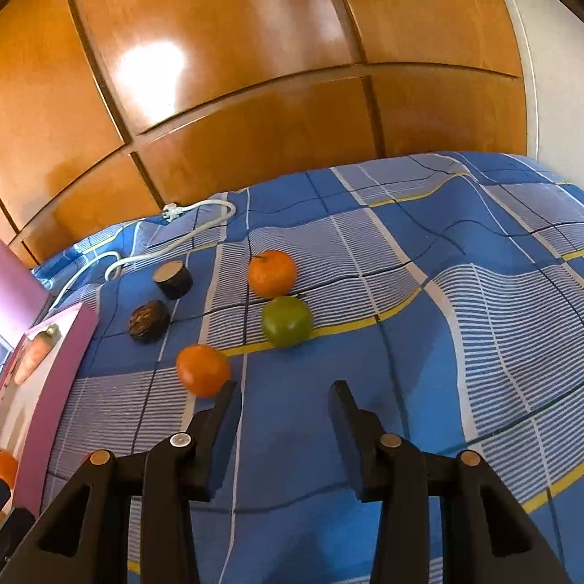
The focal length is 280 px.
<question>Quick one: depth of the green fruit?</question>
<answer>about 171 millimeters</answer>
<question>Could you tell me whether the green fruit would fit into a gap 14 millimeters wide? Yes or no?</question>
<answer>no</answer>
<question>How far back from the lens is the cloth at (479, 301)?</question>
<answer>about 139 millimeters</answer>
